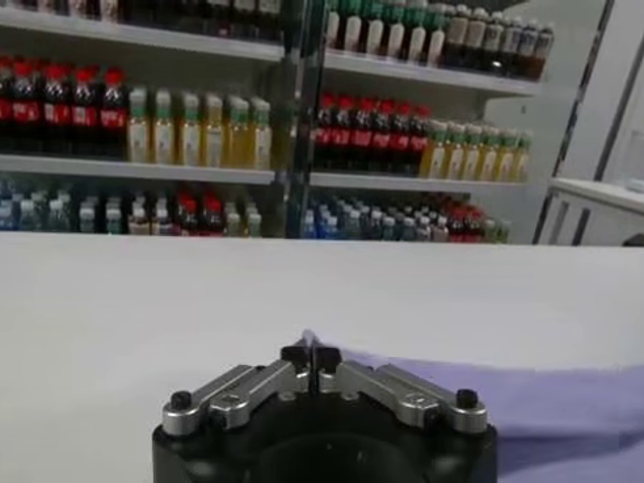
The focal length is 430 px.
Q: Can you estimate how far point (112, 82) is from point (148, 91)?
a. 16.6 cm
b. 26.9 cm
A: a
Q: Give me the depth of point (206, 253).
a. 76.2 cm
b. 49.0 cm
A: b
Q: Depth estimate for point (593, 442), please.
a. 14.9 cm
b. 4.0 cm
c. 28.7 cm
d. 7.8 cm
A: c
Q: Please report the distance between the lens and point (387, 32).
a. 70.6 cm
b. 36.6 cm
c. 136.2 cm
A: c
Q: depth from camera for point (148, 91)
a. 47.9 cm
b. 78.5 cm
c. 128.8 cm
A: c
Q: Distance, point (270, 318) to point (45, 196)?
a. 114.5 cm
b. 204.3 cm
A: a
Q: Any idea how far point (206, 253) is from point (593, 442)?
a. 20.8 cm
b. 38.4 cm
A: b
